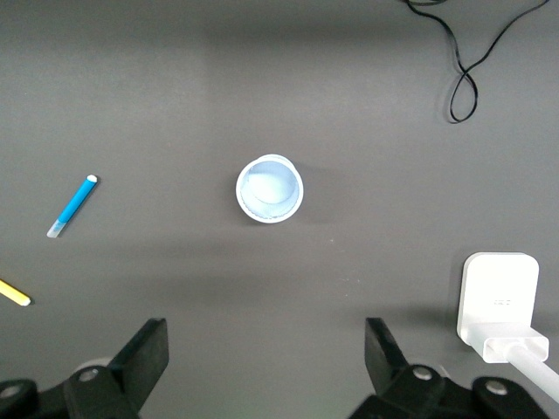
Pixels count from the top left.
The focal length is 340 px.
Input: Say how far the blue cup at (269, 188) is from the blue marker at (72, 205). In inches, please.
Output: 13.0
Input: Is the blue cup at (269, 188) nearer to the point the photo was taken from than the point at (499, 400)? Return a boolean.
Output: false
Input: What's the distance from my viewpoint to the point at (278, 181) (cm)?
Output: 55.1
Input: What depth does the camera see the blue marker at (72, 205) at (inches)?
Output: 22.0
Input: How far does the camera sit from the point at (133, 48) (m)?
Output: 0.520
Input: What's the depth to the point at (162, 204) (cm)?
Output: 56.7
